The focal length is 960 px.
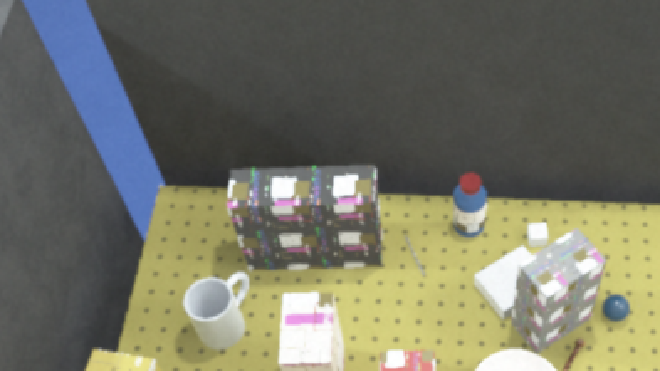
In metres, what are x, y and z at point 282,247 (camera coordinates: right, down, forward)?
(-0.067, 0.090, 1.388)

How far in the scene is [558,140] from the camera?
1.40 metres

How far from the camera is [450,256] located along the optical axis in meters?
1.42

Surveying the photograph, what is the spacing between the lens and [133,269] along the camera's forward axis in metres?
1.68

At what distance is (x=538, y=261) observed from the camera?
1.21 m

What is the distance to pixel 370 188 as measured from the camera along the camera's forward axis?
4.270 ft

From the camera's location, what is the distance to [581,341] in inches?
51.37

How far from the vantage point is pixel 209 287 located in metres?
1.35

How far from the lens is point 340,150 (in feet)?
4.86

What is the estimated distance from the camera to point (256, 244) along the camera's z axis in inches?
54.41
